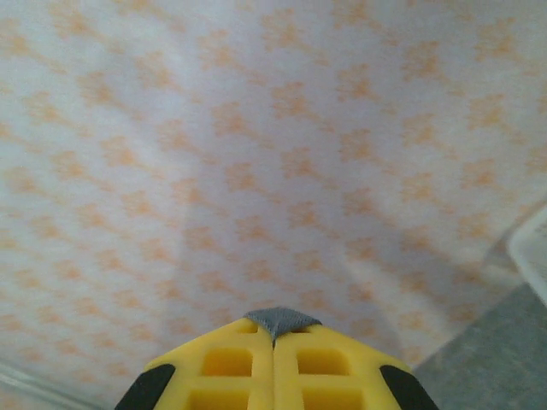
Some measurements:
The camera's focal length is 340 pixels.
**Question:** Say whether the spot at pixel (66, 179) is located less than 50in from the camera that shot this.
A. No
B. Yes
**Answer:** B.

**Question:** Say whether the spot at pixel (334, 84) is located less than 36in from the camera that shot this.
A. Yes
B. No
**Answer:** A.

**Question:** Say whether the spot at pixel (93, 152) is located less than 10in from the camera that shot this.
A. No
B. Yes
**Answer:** A.

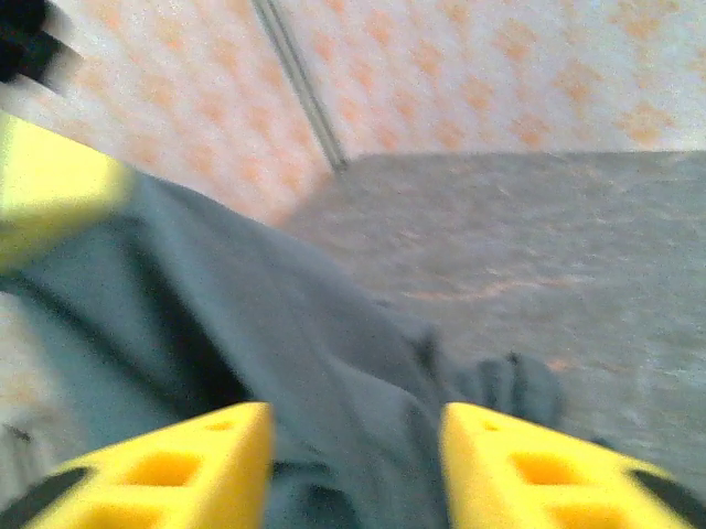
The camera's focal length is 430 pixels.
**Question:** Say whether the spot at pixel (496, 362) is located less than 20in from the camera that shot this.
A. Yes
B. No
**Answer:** A.

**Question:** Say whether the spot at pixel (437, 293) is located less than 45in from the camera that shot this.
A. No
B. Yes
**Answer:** B.

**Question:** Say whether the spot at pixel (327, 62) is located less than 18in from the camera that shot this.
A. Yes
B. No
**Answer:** B.

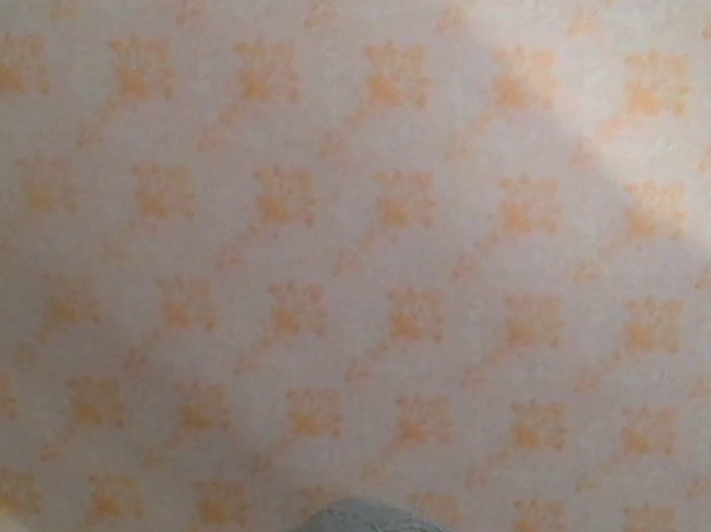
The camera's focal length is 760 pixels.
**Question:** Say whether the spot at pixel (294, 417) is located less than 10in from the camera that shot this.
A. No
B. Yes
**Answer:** A.

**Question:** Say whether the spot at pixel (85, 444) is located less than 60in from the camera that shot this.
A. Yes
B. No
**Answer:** A.

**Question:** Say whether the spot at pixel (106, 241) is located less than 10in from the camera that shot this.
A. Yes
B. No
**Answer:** B.

